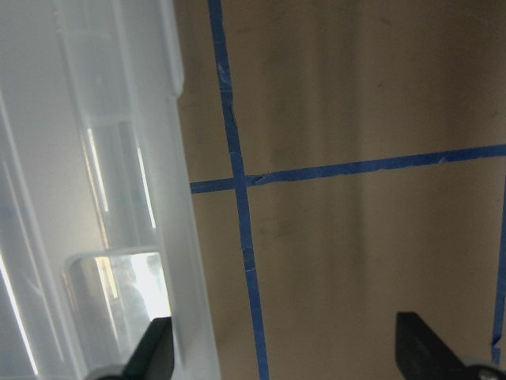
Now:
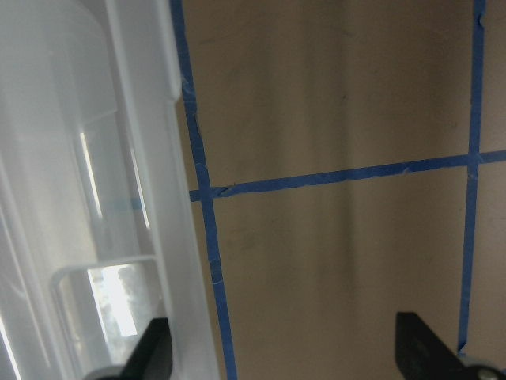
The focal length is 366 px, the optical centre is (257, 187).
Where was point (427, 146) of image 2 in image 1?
[464, 135]
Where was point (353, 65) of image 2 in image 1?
[390, 53]
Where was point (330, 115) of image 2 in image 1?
[365, 104]
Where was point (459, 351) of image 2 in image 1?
[493, 345]
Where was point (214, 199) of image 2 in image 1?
[248, 188]
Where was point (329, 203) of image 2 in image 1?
[362, 192]
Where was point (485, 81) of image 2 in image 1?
out of view
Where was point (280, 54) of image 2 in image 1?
[316, 42]
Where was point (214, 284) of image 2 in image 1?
[247, 272]
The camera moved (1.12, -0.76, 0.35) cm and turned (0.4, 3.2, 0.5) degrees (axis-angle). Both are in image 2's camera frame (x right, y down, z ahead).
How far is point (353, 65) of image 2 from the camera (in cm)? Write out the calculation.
In image 1: (390, 53)
Lens distortion: small
Without the rotation = (390, 53) rotated by (-0.4, -3.2, -0.5) degrees = (366, 57)
Shift in x = 366 - 353 = 13 px
Pixels from centre = 366 - 257 = 109 px
Depth = (focal length × move right - pixels from centre × move ahead) / shift = (366 × 1.12 - 109 × 0.35) / 13 = (409.92 - 38.15) / 13 = 371.77 / 13 = 28.6 cm
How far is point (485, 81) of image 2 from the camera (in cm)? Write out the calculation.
In image 1: out of view, so can't triangulate
Depth ≈ 30.6 cm
